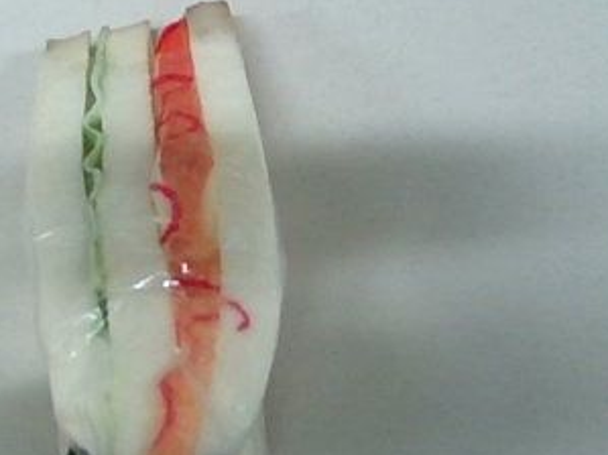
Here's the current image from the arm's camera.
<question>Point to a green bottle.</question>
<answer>No green bottle in view</answer>
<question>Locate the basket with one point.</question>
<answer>Can't see any basket</answer>
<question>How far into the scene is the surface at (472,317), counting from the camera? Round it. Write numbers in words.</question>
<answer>Twenty-four centimetres</answer>
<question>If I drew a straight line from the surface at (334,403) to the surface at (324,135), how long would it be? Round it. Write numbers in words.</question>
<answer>Eight centimetres</answer>
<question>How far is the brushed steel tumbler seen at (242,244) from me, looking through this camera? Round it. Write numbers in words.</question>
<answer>No brushed steel tumbler in this image</answer>
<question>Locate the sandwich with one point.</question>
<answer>(151,313)</answer>
